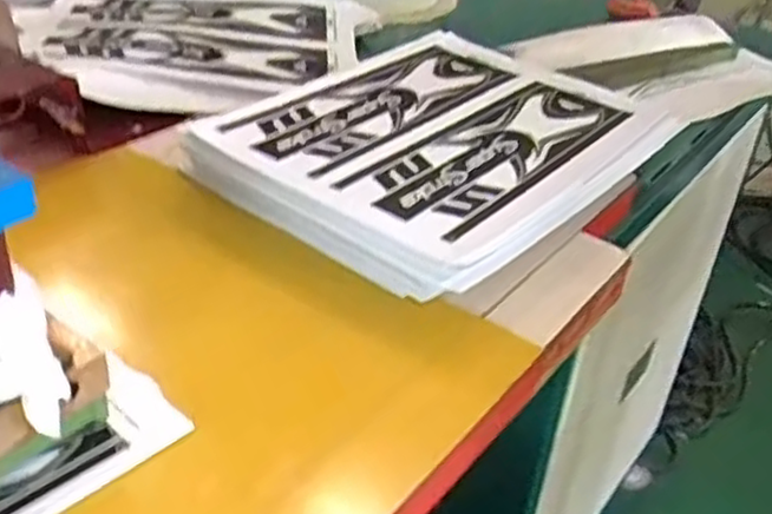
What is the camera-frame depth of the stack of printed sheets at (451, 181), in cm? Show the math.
Edges: (185, 130), (653, 130)
Real span across the line of sight: about 35.7 cm
Span in the image = 653 - 185 = 468 px
Focal length: about 820 px
Distance = focal length * real span / span in the image = 820 * 35.7 / 468 = 62.6 cm
